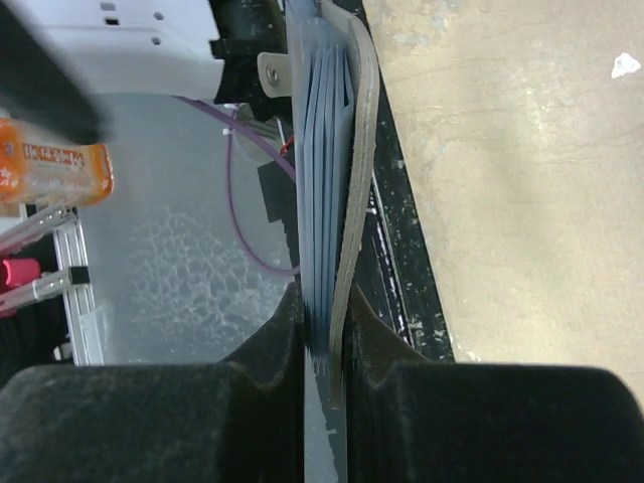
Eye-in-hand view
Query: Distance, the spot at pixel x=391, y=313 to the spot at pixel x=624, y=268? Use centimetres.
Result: 19.3
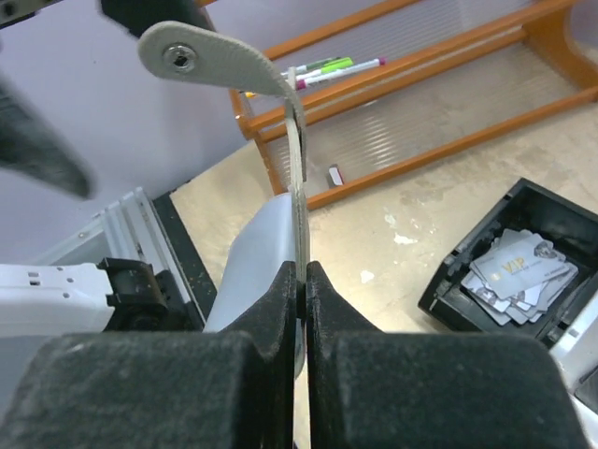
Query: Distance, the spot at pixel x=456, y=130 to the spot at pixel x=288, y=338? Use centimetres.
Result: 57.1
